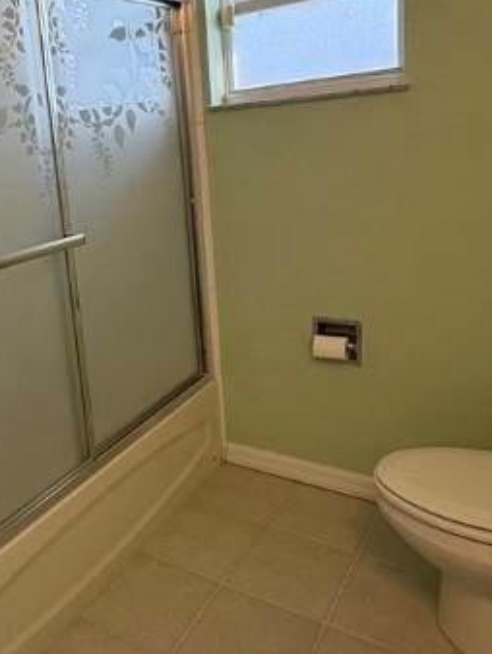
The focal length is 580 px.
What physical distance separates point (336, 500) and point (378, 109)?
1306 millimetres

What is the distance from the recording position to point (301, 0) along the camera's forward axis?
176 centimetres

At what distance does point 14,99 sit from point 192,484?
148cm

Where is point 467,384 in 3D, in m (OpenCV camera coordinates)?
(0.63, 0.15, 1.90)

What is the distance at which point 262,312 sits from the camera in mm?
2100

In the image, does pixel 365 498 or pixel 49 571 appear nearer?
pixel 49 571

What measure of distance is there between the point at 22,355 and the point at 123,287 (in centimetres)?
44

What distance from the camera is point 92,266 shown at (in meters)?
1.61

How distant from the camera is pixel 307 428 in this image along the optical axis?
2181 millimetres

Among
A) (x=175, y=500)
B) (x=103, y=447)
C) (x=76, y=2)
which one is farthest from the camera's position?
(x=175, y=500)

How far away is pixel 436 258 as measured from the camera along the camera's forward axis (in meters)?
1.81

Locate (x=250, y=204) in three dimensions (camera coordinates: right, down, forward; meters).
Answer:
(0.00, -0.43, 1.97)

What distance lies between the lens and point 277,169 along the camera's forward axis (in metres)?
1.89

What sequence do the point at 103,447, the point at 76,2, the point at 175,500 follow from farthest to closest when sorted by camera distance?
the point at 175,500
the point at 103,447
the point at 76,2

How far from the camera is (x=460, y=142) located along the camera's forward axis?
1674 millimetres

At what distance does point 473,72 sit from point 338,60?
0.38 meters

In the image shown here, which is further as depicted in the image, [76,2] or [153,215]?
[153,215]

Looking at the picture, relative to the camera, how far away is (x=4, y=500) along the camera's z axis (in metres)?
1.39

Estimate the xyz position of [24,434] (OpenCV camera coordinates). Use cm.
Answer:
(-57, 27, 144)

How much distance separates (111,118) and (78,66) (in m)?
0.18

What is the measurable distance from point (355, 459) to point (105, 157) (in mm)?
1318

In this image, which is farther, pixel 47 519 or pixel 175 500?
pixel 175 500

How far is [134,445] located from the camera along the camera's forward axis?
1825 mm
